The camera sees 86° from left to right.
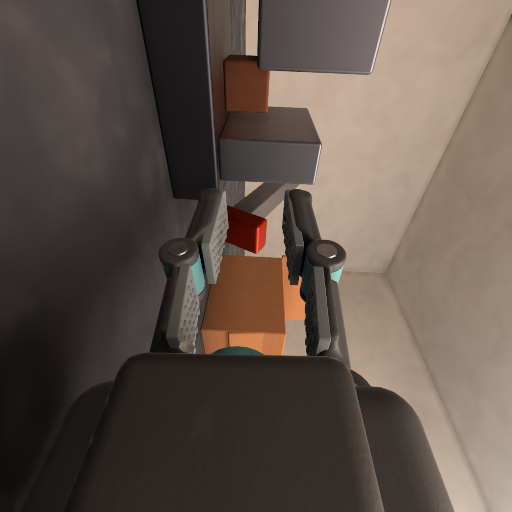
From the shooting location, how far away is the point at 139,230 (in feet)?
0.422

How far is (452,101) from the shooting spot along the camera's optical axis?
288.9 cm

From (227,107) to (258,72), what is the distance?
27mm

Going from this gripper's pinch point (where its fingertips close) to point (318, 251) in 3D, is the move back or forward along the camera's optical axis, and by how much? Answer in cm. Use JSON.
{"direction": "back", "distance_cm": 3.4}

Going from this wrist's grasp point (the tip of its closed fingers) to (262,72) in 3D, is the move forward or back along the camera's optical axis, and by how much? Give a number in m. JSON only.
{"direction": "forward", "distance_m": 0.026}

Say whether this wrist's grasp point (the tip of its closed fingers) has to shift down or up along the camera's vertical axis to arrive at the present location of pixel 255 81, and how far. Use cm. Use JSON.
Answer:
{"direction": "up", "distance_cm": 9.1}

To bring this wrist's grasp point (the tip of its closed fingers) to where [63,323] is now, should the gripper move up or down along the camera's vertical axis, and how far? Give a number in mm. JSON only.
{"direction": "down", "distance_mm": 35}

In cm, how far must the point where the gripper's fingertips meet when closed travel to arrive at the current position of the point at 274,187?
8.2

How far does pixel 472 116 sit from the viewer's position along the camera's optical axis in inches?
111.03

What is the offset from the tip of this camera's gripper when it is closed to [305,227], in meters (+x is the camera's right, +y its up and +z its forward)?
(0.021, -0.003, -0.022)

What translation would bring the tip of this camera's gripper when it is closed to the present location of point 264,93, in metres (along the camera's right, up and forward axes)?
(0.006, 0.086, 0.033)

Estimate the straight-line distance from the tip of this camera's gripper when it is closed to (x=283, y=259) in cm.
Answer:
24.4

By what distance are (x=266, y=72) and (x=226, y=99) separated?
29mm

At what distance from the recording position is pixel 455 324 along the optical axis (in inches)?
114.50

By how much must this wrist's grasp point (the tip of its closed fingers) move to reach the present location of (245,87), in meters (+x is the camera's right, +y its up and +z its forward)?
(-0.006, 0.089, 0.032)

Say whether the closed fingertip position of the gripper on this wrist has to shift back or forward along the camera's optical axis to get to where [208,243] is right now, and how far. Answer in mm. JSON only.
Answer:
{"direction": "back", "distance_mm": 28}

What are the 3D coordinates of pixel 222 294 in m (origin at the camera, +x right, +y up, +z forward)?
(-0.039, -0.045, 0.318)

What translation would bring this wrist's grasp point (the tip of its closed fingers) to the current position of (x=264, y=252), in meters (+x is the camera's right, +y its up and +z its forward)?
(0.138, 0.041, 4.262)

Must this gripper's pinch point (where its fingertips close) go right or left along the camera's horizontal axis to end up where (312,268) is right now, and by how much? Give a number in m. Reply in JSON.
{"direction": "right", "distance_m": 0.022}

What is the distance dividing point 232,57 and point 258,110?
3.3cm
